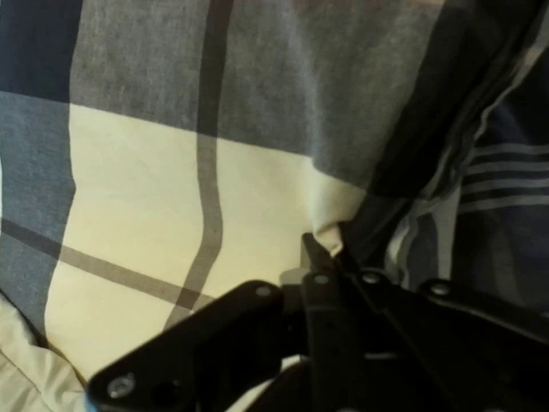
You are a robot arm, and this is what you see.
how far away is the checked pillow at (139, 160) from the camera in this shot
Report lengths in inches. The camera is separated from the checked pillow at (139, 160) by 7.1 inches.
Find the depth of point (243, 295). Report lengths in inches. In this image, the depth of point (243, 295) is roughly 4.7 inches.
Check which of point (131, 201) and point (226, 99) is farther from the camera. Looking at point (131, 201) and point (226, 99), the one further back is point (131, 201).
